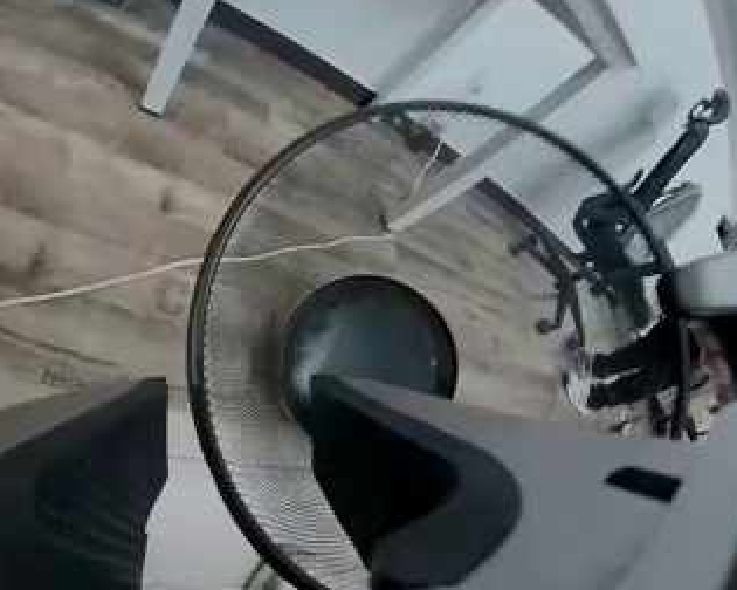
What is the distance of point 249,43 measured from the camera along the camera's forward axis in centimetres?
93.4

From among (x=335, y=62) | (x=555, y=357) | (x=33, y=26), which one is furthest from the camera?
(x=555, y=357)

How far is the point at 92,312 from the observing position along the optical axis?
0.42 meters

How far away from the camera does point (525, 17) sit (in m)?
1.02

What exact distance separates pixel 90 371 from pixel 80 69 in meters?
0.64

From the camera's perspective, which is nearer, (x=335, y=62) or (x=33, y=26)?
(x=33, y=26)

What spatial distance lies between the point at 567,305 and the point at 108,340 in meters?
1.89

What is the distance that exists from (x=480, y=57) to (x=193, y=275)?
1251 mm

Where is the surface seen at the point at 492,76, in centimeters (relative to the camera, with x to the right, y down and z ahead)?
(52.5, -79.4, 123.4)

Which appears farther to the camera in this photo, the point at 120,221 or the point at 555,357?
the point at 555,357

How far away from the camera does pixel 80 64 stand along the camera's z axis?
471mm

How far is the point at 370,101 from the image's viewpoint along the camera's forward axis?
1.26 m

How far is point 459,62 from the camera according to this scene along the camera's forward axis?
3.800ft

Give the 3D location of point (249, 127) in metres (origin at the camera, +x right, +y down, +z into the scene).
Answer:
(-0.287, -0.426, 0.794)

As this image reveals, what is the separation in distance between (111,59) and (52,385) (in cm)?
71.9

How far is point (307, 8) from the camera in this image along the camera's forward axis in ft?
2.87

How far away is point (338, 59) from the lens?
1068mm

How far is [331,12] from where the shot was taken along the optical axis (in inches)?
35.67

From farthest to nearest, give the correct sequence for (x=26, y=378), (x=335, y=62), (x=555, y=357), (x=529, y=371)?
(x=555, y=357) → (x=529, y=371) → (x=335, y=62) → (x=26, y=378)

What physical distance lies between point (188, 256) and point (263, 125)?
18.63 inches

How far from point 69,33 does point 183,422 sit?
88.5cm

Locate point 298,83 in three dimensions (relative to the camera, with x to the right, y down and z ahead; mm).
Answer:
(-201, -709, 1039)

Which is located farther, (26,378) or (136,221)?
(136,221)
